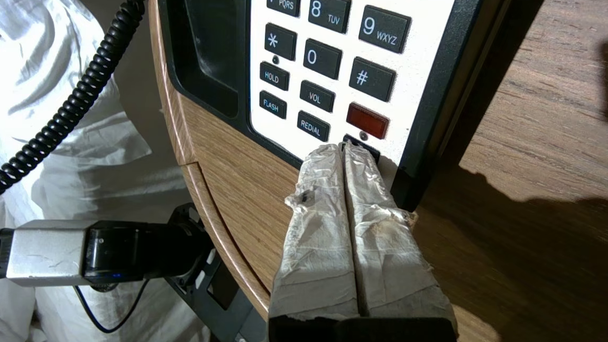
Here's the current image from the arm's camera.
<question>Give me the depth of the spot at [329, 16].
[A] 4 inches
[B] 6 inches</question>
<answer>A</answer>
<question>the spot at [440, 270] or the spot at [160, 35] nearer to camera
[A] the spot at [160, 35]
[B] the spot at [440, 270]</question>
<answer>B</answer>
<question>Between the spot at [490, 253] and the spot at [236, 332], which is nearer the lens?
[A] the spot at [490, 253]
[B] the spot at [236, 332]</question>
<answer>A</answer>
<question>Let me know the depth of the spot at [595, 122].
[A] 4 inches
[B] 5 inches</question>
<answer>A</answer>
